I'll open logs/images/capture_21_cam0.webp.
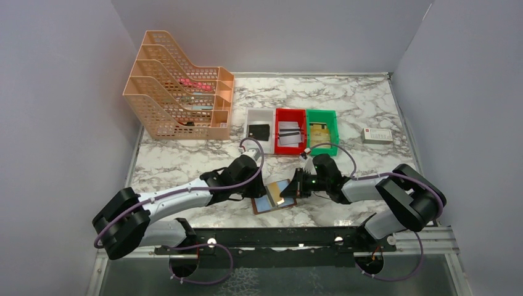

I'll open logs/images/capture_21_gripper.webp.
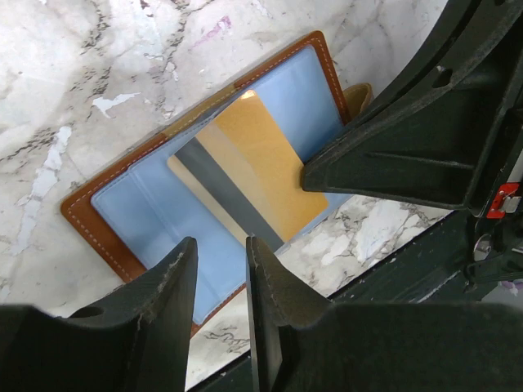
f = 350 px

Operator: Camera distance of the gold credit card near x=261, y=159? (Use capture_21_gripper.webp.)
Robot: That's 7.3 inches.
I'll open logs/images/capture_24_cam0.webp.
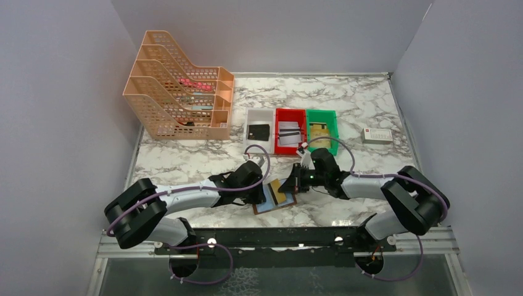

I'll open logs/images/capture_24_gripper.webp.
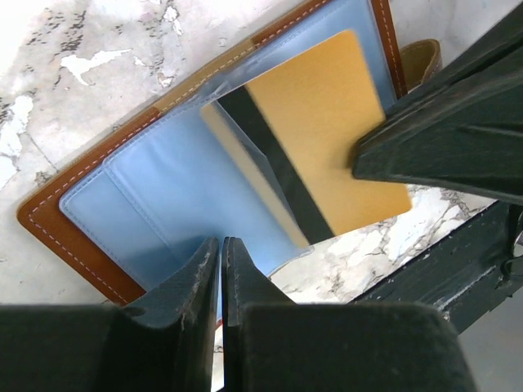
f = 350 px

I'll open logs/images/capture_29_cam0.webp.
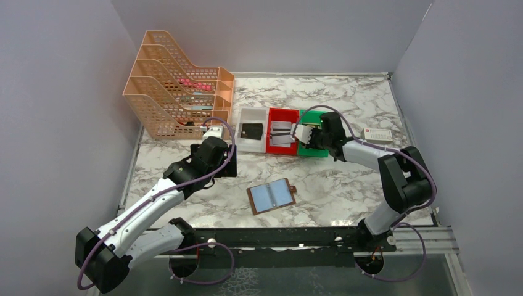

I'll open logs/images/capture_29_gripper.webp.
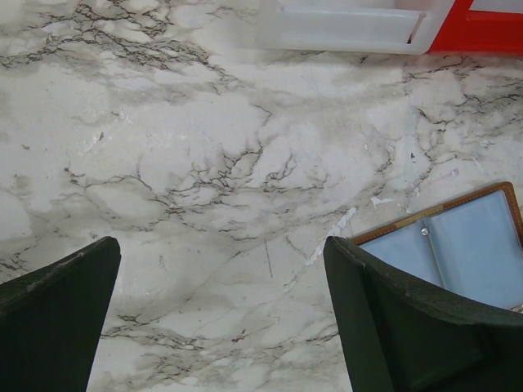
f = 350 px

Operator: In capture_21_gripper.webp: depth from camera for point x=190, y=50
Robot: The depth is 6.5 inches.
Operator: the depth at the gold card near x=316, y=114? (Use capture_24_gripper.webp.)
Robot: Roughly 4.8 inches.
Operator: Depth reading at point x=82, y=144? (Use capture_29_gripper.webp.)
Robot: It's 10.0 inches away.
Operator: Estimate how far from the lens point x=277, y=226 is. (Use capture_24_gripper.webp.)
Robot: Looks like 6.4 inches.
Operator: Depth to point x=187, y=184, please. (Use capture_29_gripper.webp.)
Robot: 10.5 inches, roughly.
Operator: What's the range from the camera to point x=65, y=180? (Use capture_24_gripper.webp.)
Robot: About 4.5 inches.
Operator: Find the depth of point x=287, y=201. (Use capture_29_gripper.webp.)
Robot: About 10.9 inches from the camera.
